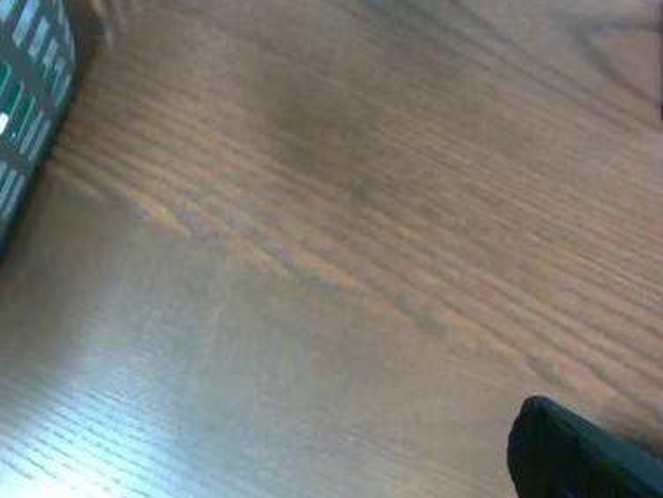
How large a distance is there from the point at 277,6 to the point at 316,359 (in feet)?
0.820

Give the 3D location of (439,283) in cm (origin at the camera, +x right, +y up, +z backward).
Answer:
(7.2, -2.3, -40.7)

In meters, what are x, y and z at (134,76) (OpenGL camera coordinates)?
(-0.137, 0.120, -0.380)

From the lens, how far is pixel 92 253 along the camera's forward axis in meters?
0.363

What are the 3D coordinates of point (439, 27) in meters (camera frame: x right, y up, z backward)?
(0.077, 0.161, -0.427)

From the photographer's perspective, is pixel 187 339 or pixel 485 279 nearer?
pixel 187 339

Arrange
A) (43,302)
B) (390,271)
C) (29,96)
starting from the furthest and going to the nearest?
(390,271), (43,302), (29,96)

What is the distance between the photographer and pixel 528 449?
9.6 cm

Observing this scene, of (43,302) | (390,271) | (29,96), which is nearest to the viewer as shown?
(29,96)

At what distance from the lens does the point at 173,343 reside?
0.368 m

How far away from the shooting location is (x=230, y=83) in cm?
39.2

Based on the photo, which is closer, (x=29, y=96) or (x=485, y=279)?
(x=29, y=96)

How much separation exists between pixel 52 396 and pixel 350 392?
19.4cm

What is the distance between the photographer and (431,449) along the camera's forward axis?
0.395 metres

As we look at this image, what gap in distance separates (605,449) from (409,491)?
1.104 feet

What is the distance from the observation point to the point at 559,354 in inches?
16.47

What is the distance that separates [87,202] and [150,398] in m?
0.136

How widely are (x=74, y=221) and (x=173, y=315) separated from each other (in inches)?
3.60

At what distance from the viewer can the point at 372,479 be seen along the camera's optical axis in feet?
1.264

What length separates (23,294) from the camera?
1.154 feet

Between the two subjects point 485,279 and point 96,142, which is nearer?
point 96,142

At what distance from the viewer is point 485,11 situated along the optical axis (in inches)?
17.13

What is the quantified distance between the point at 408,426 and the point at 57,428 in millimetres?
228
